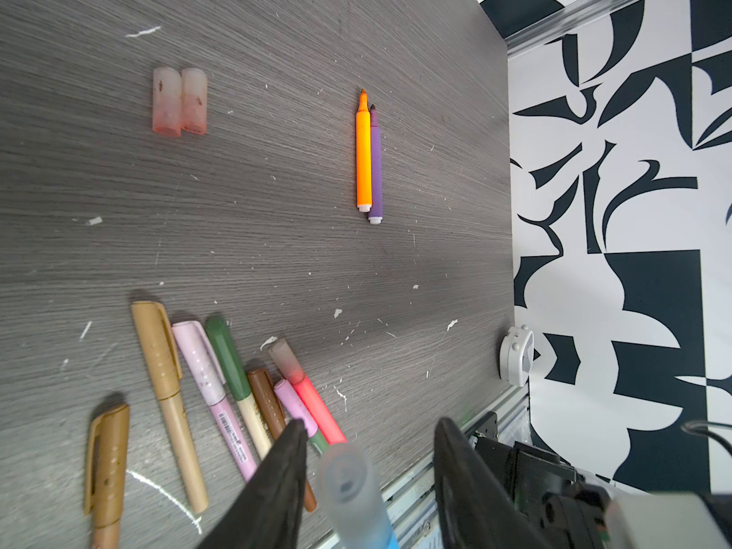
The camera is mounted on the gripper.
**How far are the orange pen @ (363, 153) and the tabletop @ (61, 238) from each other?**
24cm or so.

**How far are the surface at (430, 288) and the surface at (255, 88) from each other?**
31cm or so.

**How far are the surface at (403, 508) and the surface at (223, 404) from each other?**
28cm or so.

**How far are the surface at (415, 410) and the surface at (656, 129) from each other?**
66cm or so.

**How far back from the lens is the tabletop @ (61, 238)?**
Approximately 17cm.

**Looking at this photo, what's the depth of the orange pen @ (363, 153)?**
Looks like 32cm.

